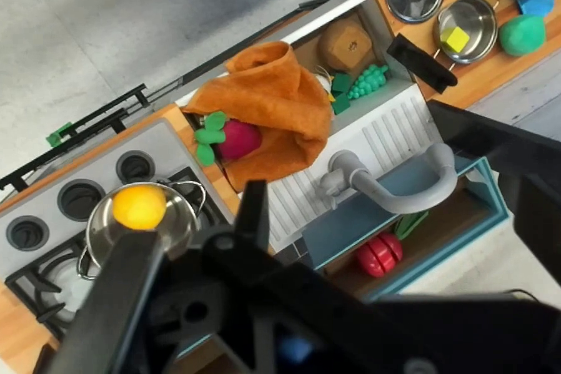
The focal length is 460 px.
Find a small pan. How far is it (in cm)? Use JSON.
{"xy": [468, 27], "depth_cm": 68.3}
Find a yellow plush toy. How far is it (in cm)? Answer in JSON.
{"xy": [139, 207], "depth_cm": 54.3}
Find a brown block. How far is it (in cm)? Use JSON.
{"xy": [345, 44], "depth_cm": 69.4}
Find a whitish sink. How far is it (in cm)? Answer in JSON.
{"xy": [398, 74], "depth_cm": 74.0}
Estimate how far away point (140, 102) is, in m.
0.899
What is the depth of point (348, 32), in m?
0.691
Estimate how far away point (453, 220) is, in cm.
61.3
